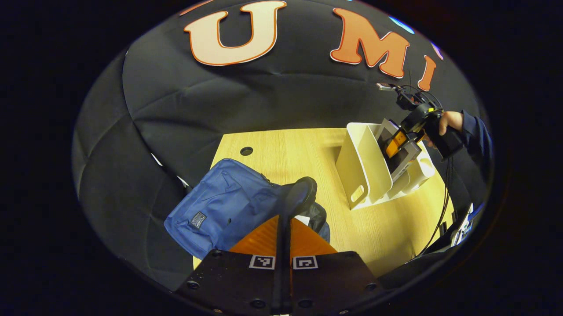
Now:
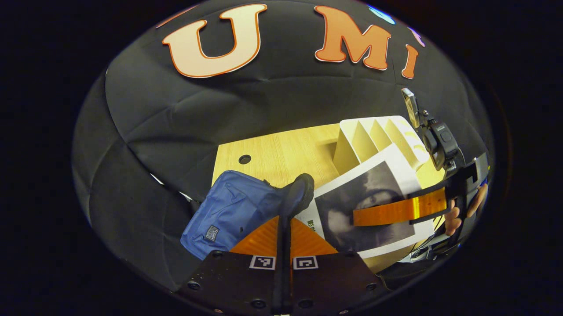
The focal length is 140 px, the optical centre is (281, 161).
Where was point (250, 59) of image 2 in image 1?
[265, 52]
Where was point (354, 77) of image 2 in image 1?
[368, 82]
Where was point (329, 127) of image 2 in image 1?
[336, 131]
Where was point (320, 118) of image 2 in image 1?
[328, 119]
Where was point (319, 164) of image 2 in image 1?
[321, 166]
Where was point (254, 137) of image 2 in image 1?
[260, 131]
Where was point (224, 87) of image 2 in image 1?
[235, 77]
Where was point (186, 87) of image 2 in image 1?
[199, 73]
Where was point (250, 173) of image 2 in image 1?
[249, 165]
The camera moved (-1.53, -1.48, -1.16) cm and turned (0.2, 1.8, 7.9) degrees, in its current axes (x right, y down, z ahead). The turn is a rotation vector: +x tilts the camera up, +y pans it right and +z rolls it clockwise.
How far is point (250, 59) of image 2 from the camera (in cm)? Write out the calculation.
Same point in image 1: (265, 52)
Lens distortion: too large to triangulate
Depth ≈ 32.0 cm
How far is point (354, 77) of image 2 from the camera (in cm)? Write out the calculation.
Same point in image 1: (368, 82)
Lens distortion: too large to triangulate
Depth ≈ 42.4 cm
